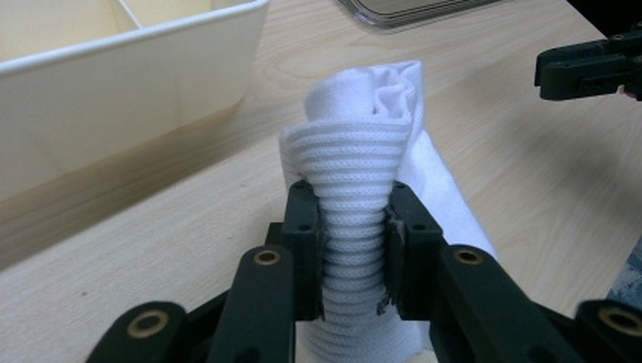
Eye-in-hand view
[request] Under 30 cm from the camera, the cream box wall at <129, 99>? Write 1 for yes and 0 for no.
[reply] 1
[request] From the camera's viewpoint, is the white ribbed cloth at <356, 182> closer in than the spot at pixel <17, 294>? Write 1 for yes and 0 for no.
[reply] 1
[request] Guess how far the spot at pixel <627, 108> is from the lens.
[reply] 35.1 cm
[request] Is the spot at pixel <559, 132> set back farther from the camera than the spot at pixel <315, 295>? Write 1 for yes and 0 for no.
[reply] 1
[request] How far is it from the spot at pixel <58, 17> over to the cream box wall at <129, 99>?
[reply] 6.3 cm
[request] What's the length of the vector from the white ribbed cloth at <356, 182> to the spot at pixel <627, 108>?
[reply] 42.6 cm
